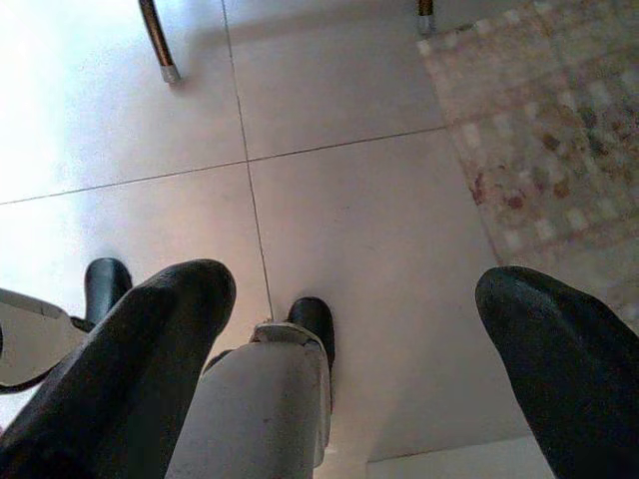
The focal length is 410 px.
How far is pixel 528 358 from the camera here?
82 millimetres

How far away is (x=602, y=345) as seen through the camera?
0.066 m

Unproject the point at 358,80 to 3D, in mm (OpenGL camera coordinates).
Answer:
(66, 248, -635)

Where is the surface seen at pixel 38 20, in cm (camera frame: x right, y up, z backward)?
(-45.9, 35.8, -66.3)

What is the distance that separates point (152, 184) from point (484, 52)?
0.570 meters

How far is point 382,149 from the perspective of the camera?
2.062 ft

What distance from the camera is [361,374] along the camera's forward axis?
2.000ft

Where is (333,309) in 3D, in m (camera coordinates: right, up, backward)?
(0.026, -0.112, -0.616)

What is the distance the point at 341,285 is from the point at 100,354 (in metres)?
0.564

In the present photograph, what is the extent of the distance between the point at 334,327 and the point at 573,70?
554 millimetres

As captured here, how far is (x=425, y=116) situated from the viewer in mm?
631

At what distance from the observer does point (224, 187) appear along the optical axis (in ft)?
2.081

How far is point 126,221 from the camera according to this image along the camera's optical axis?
639 millimetres

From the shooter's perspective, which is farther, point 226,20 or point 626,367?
point 226,20

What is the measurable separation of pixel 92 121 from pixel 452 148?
58.0 cm

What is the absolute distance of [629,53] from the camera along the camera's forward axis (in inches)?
24.78

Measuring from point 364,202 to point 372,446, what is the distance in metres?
0.371

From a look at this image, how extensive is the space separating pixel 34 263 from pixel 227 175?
1.114 ft

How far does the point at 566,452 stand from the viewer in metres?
0.072
